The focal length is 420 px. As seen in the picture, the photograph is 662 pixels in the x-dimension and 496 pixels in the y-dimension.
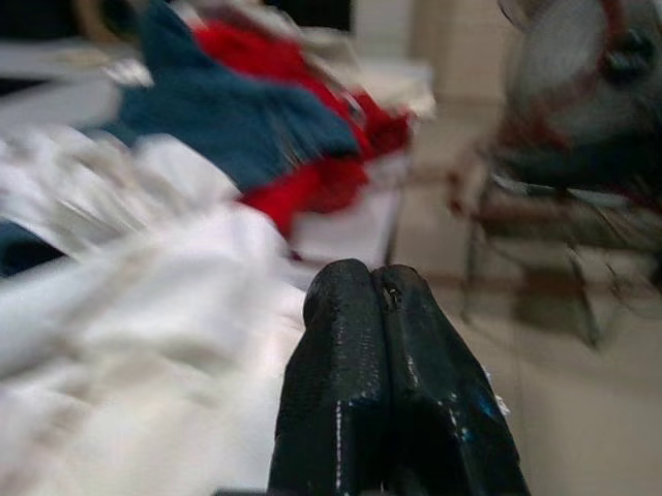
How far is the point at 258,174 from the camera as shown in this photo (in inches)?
15.19

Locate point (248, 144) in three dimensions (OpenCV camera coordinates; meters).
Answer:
(-0.085, -0.108, 0.415)

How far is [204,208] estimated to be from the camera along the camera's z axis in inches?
12.68

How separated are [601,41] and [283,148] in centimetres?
82.6

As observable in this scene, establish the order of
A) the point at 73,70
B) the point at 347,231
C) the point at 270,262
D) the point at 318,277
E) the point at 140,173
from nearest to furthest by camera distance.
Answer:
the point at 318,277 → the point at 270,262 → the point at 140,173 → the point at 347,231 → the point at 73,70

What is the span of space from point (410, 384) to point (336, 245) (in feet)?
1.031

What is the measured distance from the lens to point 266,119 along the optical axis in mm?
424

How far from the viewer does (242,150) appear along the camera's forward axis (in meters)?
0.413

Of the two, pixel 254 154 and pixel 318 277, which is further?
pixel 254 154

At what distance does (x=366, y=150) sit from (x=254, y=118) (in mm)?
127

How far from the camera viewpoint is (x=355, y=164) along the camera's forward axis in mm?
401

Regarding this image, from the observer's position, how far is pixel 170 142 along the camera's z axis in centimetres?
35.0

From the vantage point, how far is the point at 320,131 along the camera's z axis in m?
0.389

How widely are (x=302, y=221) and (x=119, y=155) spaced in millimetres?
170

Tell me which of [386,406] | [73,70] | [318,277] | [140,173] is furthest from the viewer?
[73,70]

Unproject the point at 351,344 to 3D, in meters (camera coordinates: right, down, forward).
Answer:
(0.003, 0.014, 0.064)

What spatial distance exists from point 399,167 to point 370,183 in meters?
0.059

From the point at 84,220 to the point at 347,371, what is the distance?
29.8 cm

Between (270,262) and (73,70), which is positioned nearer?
(270,262)

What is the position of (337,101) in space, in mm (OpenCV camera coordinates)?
(3, -176, 486)

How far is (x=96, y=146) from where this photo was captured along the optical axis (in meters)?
0.390

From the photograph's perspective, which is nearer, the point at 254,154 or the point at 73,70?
the point at 254,154

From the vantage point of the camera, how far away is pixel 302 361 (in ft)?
0.215
